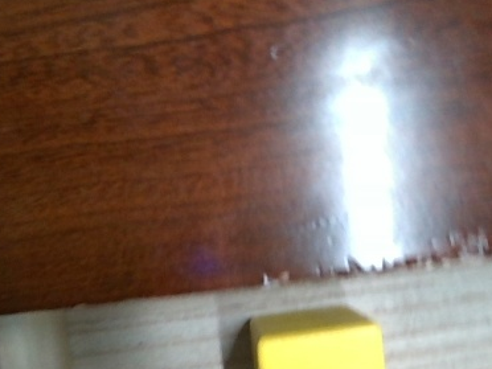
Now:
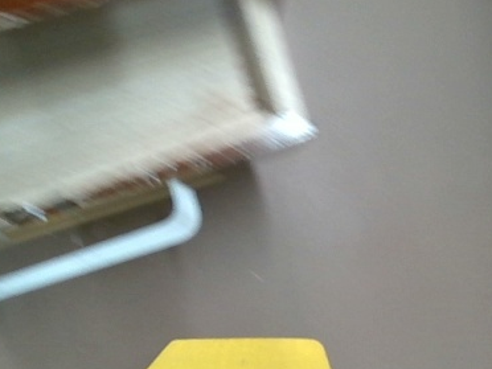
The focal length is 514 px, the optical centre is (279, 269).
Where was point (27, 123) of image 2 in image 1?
[379, 300]
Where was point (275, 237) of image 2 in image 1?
out of view
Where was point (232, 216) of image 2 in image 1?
out of view
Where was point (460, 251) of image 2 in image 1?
out of view
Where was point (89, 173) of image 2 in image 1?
out of view
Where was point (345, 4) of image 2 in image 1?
out of view
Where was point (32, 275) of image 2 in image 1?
out of view
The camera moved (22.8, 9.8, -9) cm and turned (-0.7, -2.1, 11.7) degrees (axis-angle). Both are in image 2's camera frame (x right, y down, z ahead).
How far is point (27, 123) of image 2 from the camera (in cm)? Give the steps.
Match in image 1: (379, 300)
Lens distortion: small
With the camera's turn undone = (379, 300) rotated by (0.7, 2.1, -11.7) degrees = (402, 271)
Disparity in x = 402 - 27 = 375 px
Pixels from centre = 402 - 279 = 123 px
Depth = (focal length * move right - pixels from centre * move ahead) / disparity = (514 * 22.8 - 123 * (-9)) / 375 = (11719.2 - (-1107)) / 375 = 12826.2 / 375 = 34.2 cm
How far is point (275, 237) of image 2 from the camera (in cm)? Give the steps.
Match in image 1: out of view, so can't triangulate
Depth by eye: about 48.4 cm
